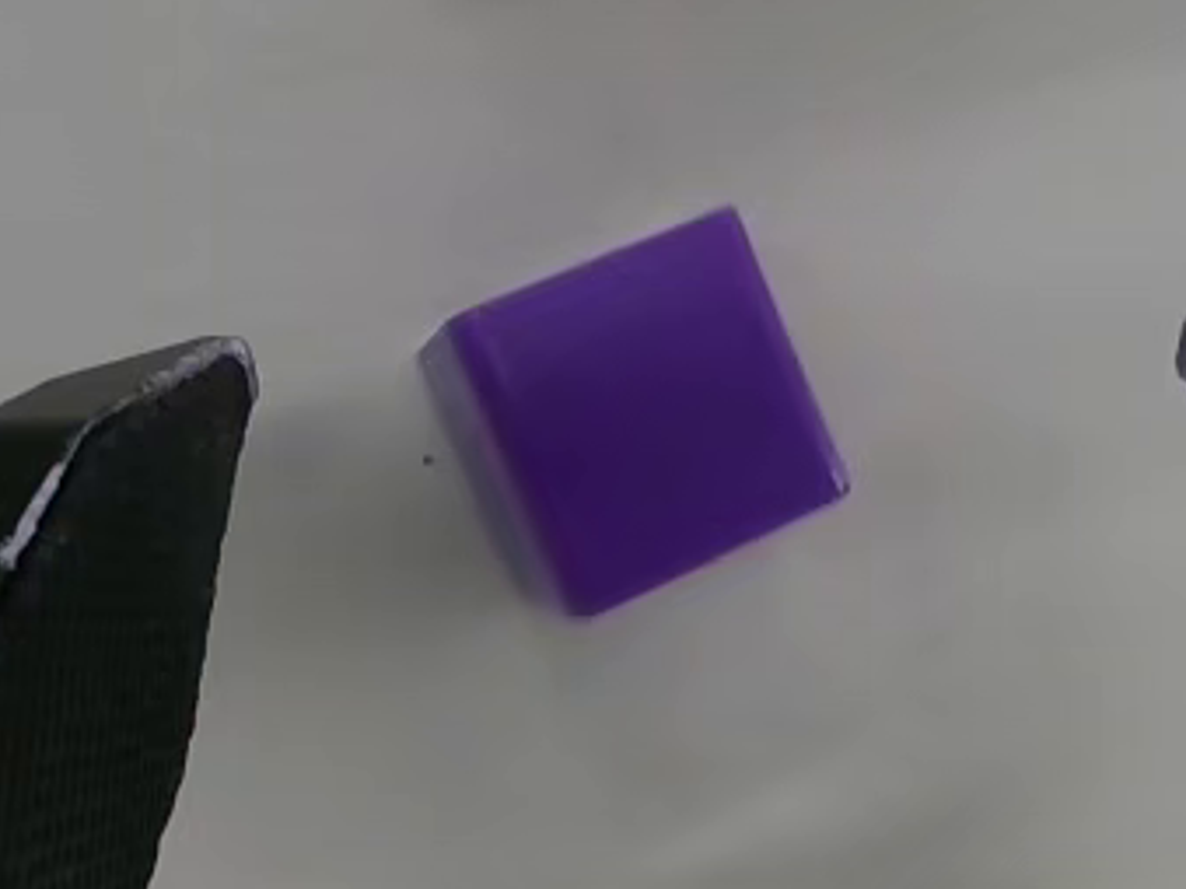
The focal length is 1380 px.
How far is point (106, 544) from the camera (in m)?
0.074
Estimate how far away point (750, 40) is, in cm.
15.9
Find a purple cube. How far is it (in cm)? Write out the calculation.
Location: (627, 404)
Opposite edges: (572, 270), (695, 568)
Size in the image = √((695 − 572)² + (568 − 270)²) = 322 px
True size ≈ 2.9 cm
Distance from the camera = focal length × true size ÷ size in the image = 1380 × 2.9 ÷ 322 = 12.4 cm
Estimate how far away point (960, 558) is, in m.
0.145
